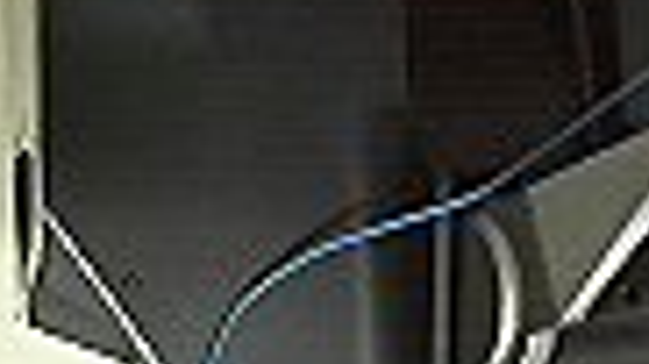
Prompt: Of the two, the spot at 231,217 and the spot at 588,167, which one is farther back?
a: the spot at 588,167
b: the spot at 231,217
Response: b: the spot at 231,217

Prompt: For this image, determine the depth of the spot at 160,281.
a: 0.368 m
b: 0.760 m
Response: a: 0.368 m

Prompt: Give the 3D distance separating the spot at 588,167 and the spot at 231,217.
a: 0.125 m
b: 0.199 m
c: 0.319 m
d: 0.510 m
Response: b: 0.199 m

